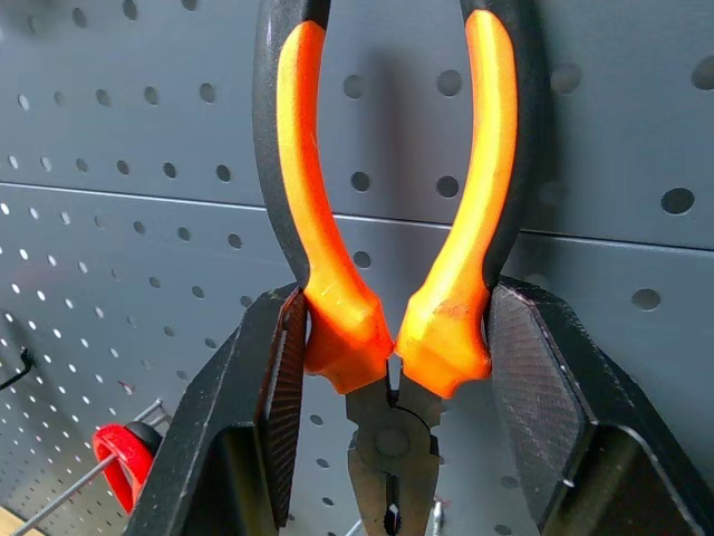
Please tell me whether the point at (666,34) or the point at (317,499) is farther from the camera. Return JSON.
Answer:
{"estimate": "point at (317,499)"}
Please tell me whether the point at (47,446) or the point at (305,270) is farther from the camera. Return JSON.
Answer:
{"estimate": "point at (47,446)"}
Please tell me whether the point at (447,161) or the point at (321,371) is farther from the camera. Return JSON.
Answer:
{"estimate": "point at (447,161)"}
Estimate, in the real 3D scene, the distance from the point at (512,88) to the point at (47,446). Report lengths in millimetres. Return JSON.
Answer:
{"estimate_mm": 392}
